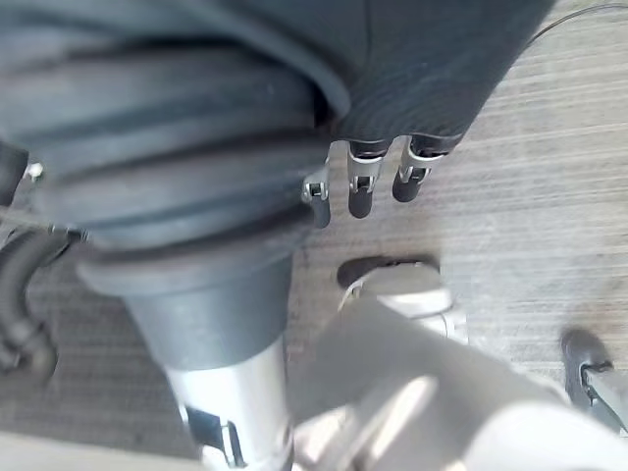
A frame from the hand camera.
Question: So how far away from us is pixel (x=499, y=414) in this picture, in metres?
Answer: approximately 0.093 m

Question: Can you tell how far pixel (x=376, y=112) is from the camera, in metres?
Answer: approximately 0.090 m

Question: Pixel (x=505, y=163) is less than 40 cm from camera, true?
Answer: no

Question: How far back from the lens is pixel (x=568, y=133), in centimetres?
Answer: approximately 51.6 cm

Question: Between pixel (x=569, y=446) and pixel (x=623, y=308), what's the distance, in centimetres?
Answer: approximately 65.1 cm

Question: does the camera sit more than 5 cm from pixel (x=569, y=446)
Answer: yes

